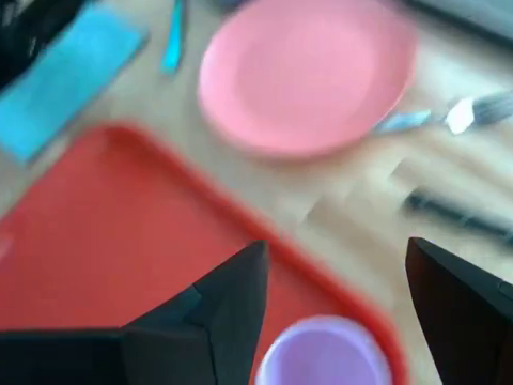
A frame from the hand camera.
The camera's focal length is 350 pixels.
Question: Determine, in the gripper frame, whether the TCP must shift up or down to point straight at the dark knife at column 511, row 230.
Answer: Move the gripper down.

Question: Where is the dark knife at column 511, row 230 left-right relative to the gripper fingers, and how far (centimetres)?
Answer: That's 18.6 cm to the right.

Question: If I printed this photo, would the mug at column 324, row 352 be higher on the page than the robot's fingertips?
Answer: No.

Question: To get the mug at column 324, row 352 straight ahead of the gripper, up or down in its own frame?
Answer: The gripper should go down.

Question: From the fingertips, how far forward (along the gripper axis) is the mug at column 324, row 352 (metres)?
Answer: Roughly 0.095 m ahead of the tips.

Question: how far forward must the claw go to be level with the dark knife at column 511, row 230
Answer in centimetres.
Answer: That'd be 19.8 cm.

